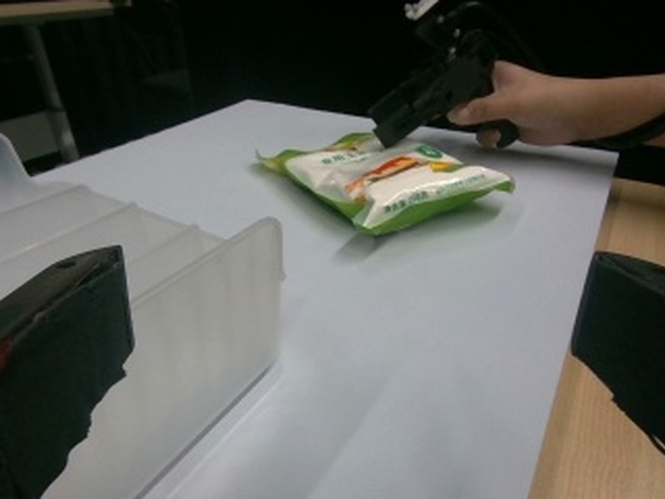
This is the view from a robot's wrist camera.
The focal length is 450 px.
- point (67, 248) depth from viewpoint: 22.5 cm
- point (50, 113) camera depth: 153.0 cm
- depth at point (528, 425): 20.4 cm
- point (333, 285) camera range: 29.1 cm
